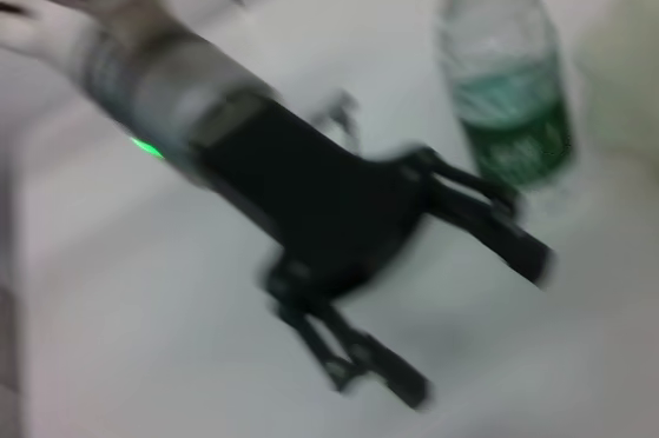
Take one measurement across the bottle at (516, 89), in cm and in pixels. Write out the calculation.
Physical size: about 5.5 cm
Opposite edges: (452, 99), (562, 82)
Size in pixels = sqrt((562 - 452)^2 + (99 - 82)^2) = 111 px
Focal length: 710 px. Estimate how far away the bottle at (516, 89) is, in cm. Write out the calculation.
Distance from the camera = focal length * physical size / size in pixels = 710 * 5.5 / 111 = 35.2 cm
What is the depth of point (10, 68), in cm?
70.1
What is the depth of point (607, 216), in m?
0.42
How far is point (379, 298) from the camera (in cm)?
44.2
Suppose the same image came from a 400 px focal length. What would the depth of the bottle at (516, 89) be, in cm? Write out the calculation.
Distance from the camera = focal length * physical size / size in pixels = 400 * 5.5 / 111 = 19.8 cm
